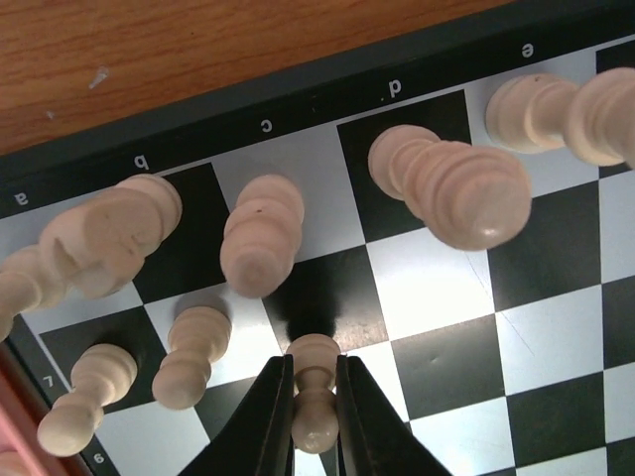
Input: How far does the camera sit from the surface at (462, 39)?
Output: ~3.5 in
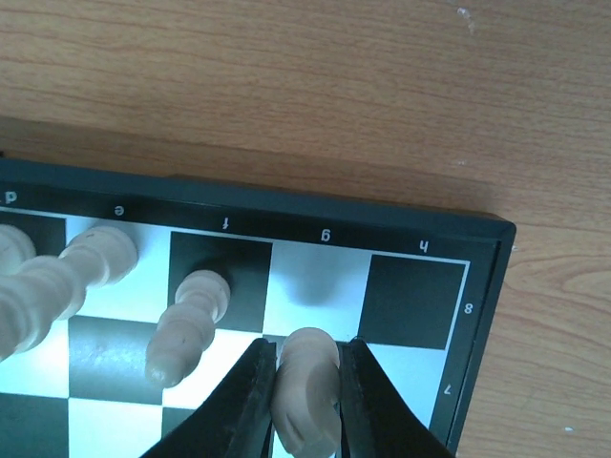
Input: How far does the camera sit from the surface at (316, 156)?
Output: ~5.0 in
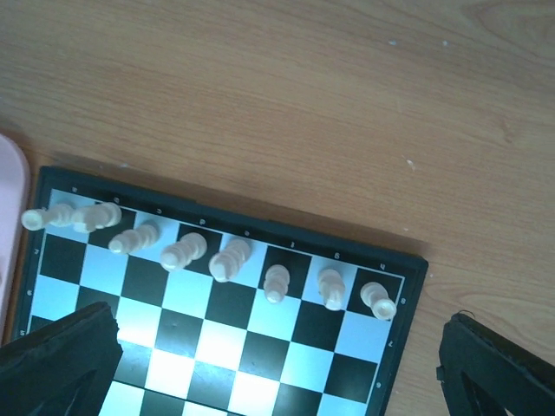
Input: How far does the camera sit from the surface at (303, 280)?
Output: ~9.2 in
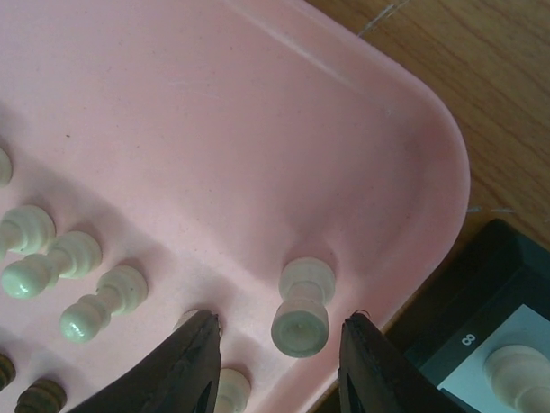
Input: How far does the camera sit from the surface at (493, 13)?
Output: ~3.5 in
